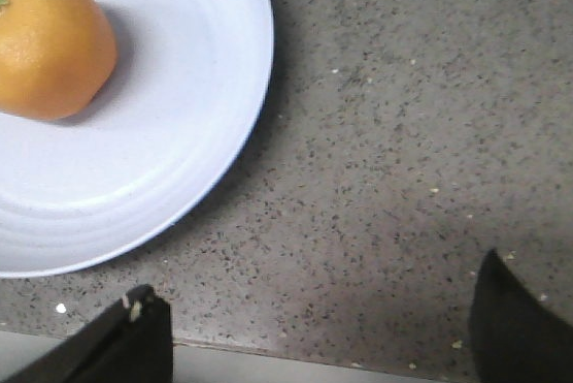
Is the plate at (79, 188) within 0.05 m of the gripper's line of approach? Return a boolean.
false

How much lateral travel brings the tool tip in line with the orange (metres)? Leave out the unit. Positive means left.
0.118

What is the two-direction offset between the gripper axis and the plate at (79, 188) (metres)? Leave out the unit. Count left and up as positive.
(0.122, -0.027)

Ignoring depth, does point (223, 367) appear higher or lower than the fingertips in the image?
lower

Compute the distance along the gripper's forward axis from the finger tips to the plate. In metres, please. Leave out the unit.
0.147

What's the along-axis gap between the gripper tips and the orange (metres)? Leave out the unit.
0.134

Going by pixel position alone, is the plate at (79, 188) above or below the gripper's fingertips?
above

